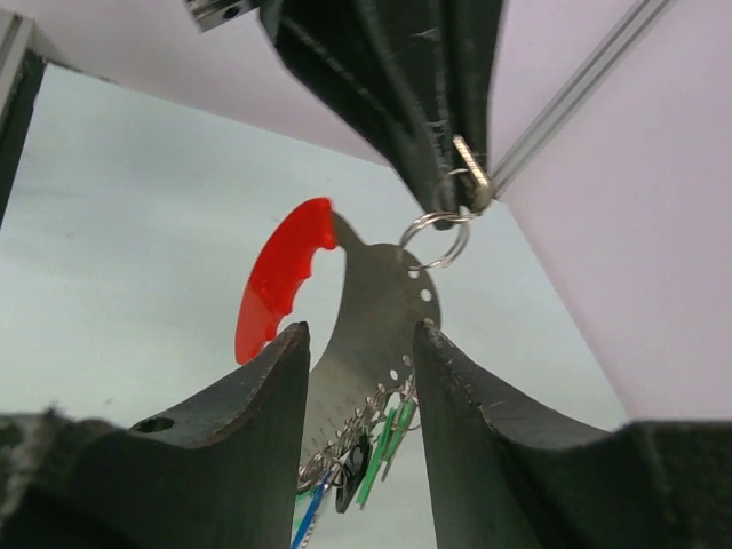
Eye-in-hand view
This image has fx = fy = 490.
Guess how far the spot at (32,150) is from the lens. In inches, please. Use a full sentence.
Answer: From where the picture was taken, the spot at (32,150) is about 17.3 in away.
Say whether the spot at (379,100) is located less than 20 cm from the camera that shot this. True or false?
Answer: True.
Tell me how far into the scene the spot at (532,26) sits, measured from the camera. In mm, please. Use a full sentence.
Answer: The distance between the lens and the spot at (532,26) is 700 mm.
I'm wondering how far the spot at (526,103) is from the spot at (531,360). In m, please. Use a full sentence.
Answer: The Euclidean distance from the spot at (531,360) to the spot at (526,103) measures 0.435 m.
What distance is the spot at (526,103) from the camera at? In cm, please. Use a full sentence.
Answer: In camera coordinates, the spot at (526,103) has a depth of 80.4 cm.
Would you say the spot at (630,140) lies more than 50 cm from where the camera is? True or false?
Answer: True.
